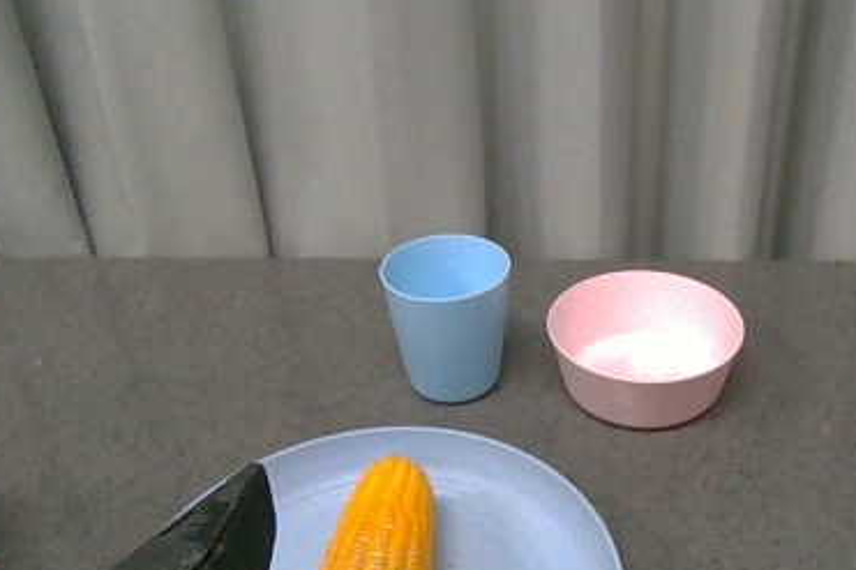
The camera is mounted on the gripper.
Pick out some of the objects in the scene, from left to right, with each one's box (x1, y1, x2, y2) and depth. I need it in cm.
blue cup: [378, 235, 512, 404]; 58.1 cm
pink bowl: [547, 270, 745, 429]; 60.5 cm

